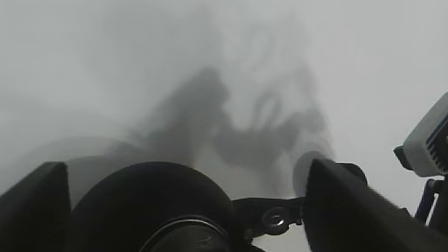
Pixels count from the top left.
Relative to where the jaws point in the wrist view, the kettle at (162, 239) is eleven centimetres down.
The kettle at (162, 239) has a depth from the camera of twenty-five centimetres.
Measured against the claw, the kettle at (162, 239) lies left.
